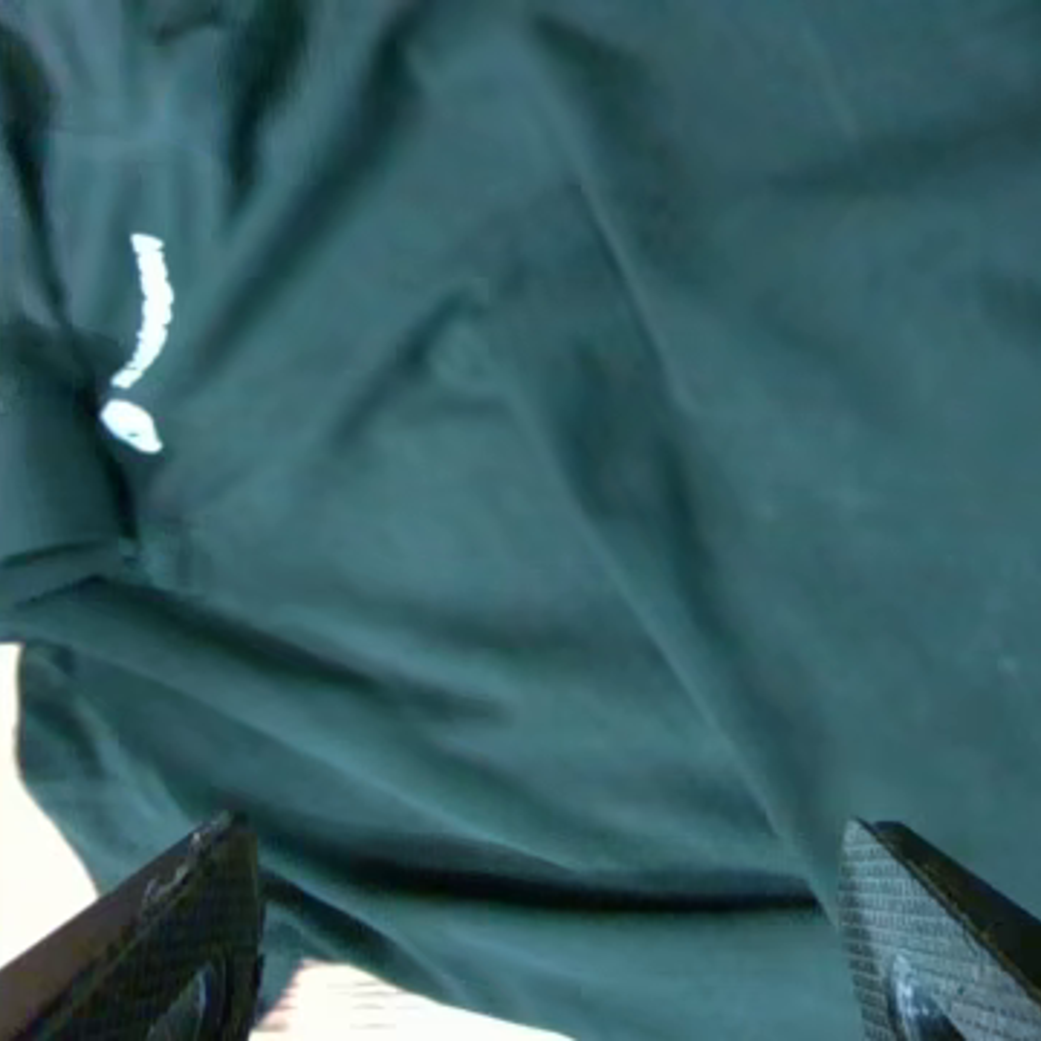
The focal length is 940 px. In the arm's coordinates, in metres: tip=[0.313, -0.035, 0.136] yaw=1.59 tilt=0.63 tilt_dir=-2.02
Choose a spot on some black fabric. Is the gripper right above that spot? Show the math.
Black fabric: pixel (816, 388)
Going straight down, the gripper lands at: (921, 586)
Error right in the picture ~ -0.027 m
Error up in the picture ~ 0.045 m
Picture right, in the arm's axes = (cos(yaw), sin(yaw)) = (cos(1.59), sin(1.59)) = (-0.019, 1.000)
Picture up, in the arm's axes = (-sin(yaw), cos(yaw)) = (-1.000, -0.019)
Move = error right * picture right + error up * picture up = -0.027 * (-0.019, 1.000) + 0.045 * (-1.000, -0.019) = (-0.044, -0.028) m
Goal = tip + move = (0.313, -0.035) + (-0.044, -0.028) = (0.269, -0.063) m
Distance to move = sqrt((-0.044)**2 + (-0.028)**2) = 0.052 m
Lined up (within 0.02 m)? 0.052 >= 0.02, so no
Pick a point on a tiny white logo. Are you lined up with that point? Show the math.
Tiny white logo: pixel (128, 420)
Going straight down, the gripper lands at: (921, 586)
Error right in the picture ~ -0.322 m
Error up in the picture ~ 0.026 m
Picture right, in the arm's axes = (cos(yaw), sin(yaw)) = (cos(1.59), sin(1.59)) = (-0.019, 1.000)
Picture up, in the arm's axes = (-sin(yaw), cos(yaw)) = (-1.000, -0.019)
Move = error right * picture right + error up * picture up = -0.322 * (-0.019, 1.000) + 0.026 * (-1.000, -0.019) = (-0.020, -0.322) m
Goal = tip + move = (0.313, -0.035) + (-0.020, -0.322) = (0.293, -0.357) m
Distance to move = sqrt((-0.020)**2 + (-0.322)**2) = 0.323 m
Lined up (within 0.02 m)? 0.323 >= 0.02, so no
